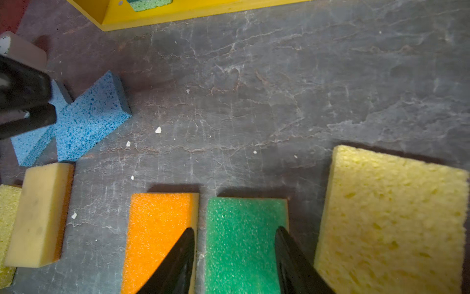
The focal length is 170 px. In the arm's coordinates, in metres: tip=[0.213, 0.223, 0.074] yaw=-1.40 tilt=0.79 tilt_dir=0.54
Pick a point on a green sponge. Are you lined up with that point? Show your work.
Green sponge: pixel (243, 223)
Spot straight below the gripper: (248, 222)
Error right in the image ≈ -0.004 m
Error up in the image ≈ -0.001 m
Image right, in the arm's axes = (cos(yaw), sin(yaw)) = (cos(-1.40), sin(-1.40)) = (0.170, -0.985)
Image up, in the arm's axes = (-sin(yaw), cos(yaw)) = (0.985, 0.170)
Move = error right * image right + error up * image up = -0.004 * (0.170, -0.985) + (-0.001) * (0.985, 0.170) = (-0.002, 0.004) m
New position = tip + move = (0.213, 0.223) + (-0.002, 0.004) = (0.211, 0.227) m
Length of the move = sqrt((-0.002)^2 + 0.004^2) = 0.004 m
Lined up (within 0.02 m)? 0.004 < 0.02, so yes
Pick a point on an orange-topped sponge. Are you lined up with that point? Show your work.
Orange-topped sponge: pixel (162, 214)
Spot straight below the gripper: (248, 222)
Error right in the image ≈ -0.084 m
Error up in the image ≈ 0.001 m
Image right, in the arm's axes = (cos(yaw), sin(yaw)) = (cos(-1.40), sin(-1.40)) = (0.170, -0.985)
Image up, in the arm's axes = (-sin(yaw), cos(yaw)) = (0.985, 0.170)
Move = error right * image right + error up * image up = -0.084 * (0.170, -0.985) + 0.001 * (0.985, 0.170) = (-0.013, 0.083) m
New position = tip + move = (0.213, 0.223) + (-0.013, 0.083) = (0.200, 0.306) m
Length of the move = sqrt((-0.013)^2 + 0.083^2) = 0.084 m
Lined up (within 0.02 m)? 0.084 >= 0.02, so no
